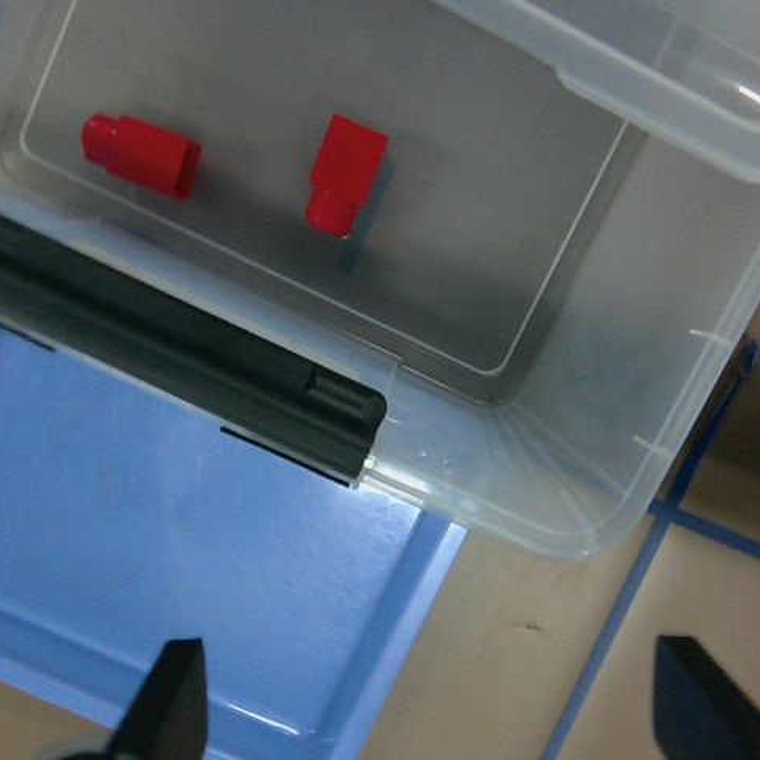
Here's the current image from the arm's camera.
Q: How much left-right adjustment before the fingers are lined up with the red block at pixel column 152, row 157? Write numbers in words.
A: Left: five inches
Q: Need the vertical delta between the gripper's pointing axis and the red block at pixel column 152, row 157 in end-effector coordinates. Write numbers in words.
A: Up: six inches
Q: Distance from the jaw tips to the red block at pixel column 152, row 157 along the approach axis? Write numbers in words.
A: Nine inches
